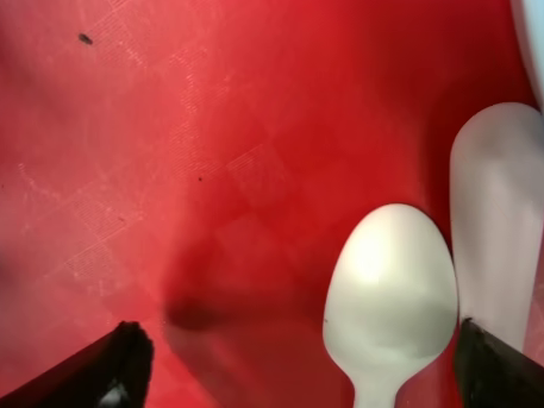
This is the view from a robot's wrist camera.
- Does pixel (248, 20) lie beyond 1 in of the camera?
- Yes
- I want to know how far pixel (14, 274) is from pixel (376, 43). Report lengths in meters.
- 0.105 m
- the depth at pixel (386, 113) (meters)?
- 0.084 m
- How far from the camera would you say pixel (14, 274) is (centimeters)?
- 10.5 cm
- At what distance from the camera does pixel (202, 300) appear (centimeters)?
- 10.5 cm
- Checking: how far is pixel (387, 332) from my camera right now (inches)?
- 4.0 in
